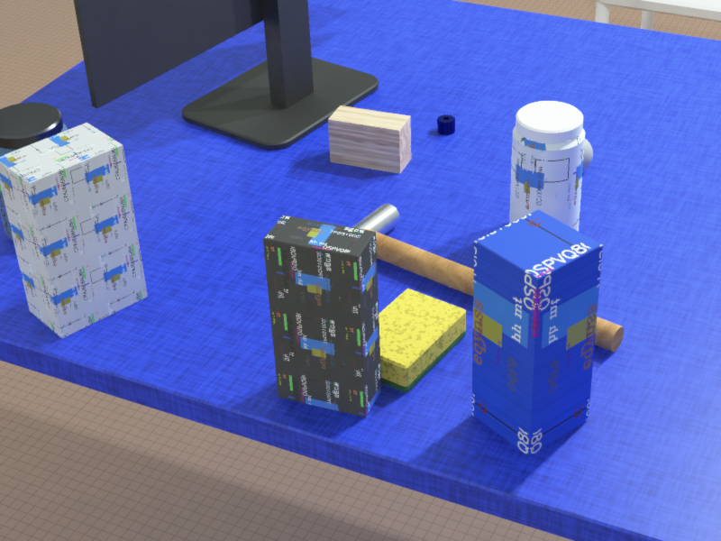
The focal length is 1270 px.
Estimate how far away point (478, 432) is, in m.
1.092
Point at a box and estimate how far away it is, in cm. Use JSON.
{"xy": [73, 227], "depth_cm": 117.8}
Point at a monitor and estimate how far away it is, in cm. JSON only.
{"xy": [243, 101], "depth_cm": 160.3}
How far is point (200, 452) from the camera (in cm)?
218.8
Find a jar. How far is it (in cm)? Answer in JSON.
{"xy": [547, 161], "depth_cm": 125.6}
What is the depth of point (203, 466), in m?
2.158
